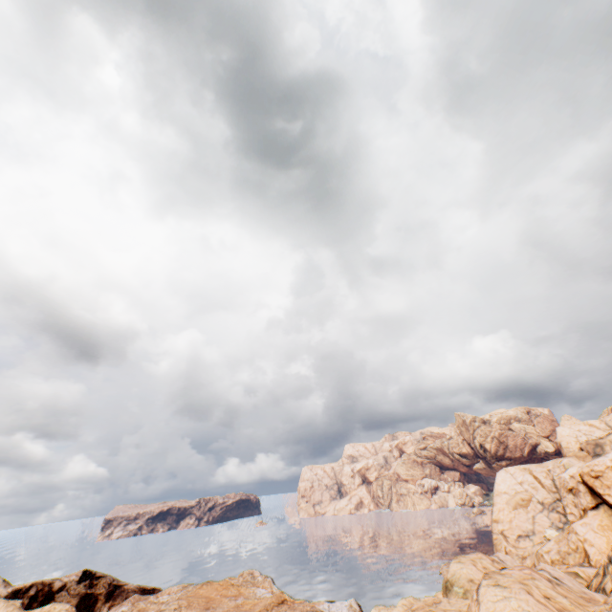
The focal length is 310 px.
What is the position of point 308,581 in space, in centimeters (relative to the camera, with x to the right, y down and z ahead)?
(58, 6722, 7456)

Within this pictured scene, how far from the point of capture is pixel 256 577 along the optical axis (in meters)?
56.6

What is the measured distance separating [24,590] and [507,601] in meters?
80.7

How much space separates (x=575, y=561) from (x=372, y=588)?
39.3 meters

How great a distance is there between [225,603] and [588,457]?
83403 millimetres

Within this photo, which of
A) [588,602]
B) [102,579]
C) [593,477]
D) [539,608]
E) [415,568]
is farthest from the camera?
[415,568]

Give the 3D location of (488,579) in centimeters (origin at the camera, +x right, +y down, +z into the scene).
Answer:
(1659, 2496, 2788)

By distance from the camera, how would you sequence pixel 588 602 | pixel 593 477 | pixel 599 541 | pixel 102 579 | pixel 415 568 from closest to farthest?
pixel 588 602 → pixel 599 541 → pixel 593 477 → pixel 102 579 → pixel 415 568

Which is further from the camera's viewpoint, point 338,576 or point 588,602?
point 338,576

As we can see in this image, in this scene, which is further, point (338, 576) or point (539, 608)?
point (338, 576)

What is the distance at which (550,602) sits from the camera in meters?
24.4

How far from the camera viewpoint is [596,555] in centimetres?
5462

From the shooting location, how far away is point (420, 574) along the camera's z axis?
236ft

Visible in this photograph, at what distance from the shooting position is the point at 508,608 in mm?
24188

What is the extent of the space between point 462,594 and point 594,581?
639 inches

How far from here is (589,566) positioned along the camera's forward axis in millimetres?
43250

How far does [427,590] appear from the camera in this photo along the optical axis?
62469 millimetres

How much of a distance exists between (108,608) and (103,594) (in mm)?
2827

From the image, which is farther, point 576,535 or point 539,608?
point 576,535

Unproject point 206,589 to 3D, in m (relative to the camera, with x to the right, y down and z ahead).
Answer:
(-12.45, 35.33, 38.12)

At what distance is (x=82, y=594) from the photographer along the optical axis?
62.1 metres

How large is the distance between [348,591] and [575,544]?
150 feet

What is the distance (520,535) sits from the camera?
73.9 meters
